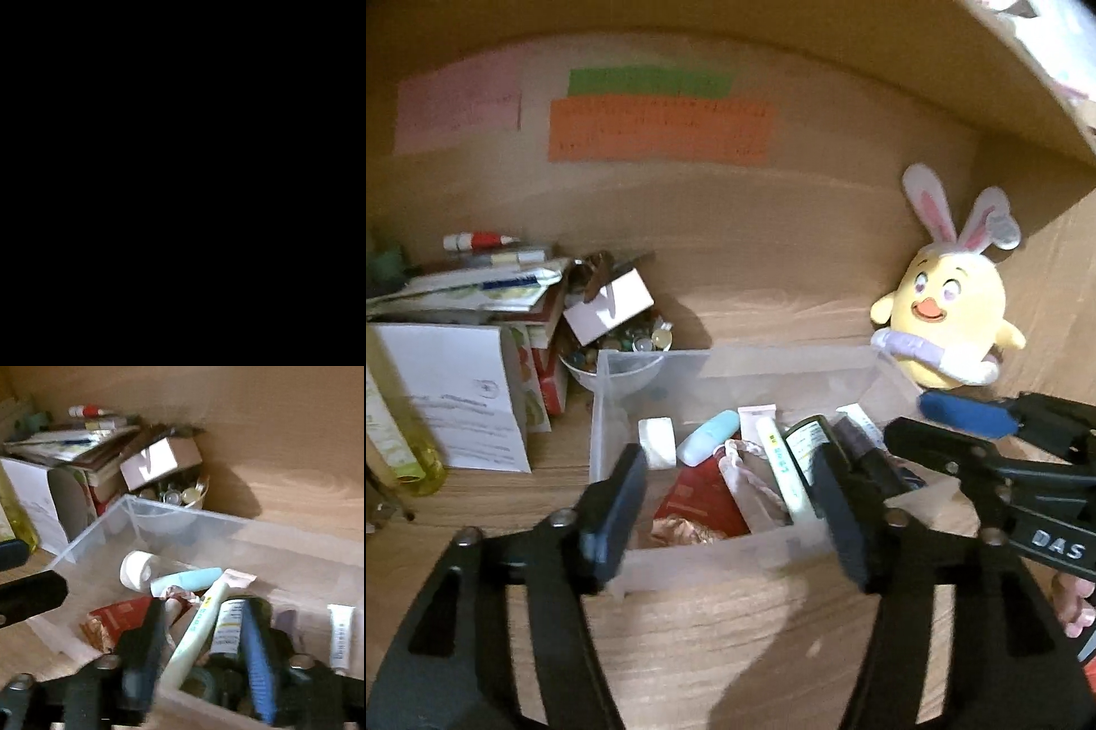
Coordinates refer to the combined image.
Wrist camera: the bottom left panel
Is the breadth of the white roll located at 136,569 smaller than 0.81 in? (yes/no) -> no
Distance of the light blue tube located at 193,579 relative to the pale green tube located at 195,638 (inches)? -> 3.0
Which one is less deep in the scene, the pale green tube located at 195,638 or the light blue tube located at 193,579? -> pale green tube
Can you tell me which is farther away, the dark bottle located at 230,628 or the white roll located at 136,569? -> white roll
